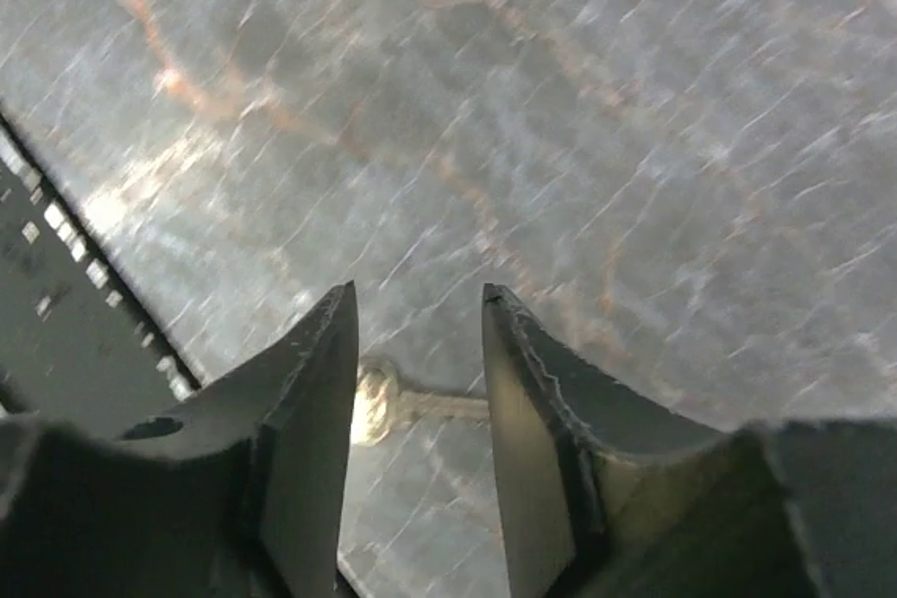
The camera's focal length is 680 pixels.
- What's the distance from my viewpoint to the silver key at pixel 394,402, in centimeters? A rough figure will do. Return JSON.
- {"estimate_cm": 19}
